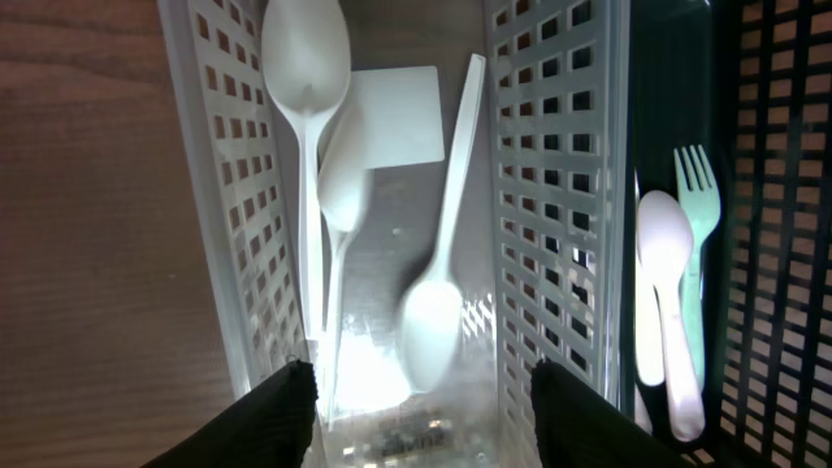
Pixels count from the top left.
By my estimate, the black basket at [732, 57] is 0.207m from the camera.
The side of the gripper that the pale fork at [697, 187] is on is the right.
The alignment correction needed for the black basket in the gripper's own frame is 0.156m to the right and 0.060m up.
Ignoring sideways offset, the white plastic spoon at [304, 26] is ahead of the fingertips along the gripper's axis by 0.132m.
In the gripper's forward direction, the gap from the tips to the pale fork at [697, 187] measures 0.143m.
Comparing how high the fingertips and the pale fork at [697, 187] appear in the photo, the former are lower.
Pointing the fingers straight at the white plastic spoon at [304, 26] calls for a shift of 0.049m to the left and 0.073m up.
